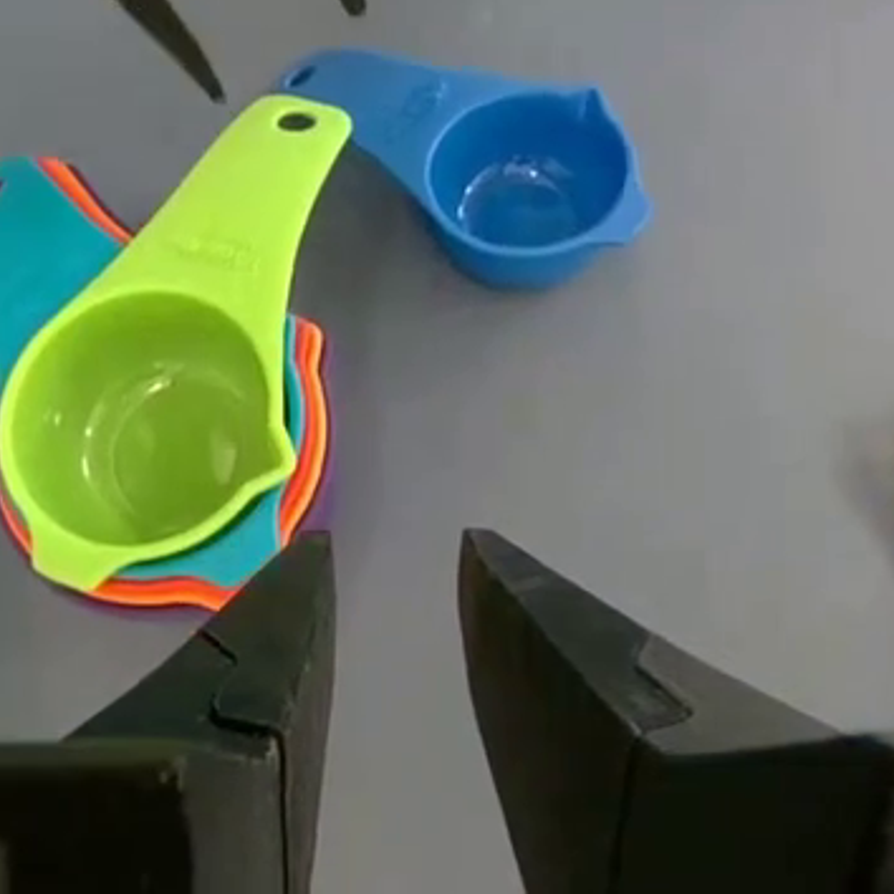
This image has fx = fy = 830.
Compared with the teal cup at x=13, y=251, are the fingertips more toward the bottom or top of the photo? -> bottom
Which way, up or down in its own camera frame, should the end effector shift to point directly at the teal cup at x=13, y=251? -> up
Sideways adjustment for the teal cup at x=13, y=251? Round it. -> left 0.09 m
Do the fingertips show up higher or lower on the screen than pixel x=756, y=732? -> higher
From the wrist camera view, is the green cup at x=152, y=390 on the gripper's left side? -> yes
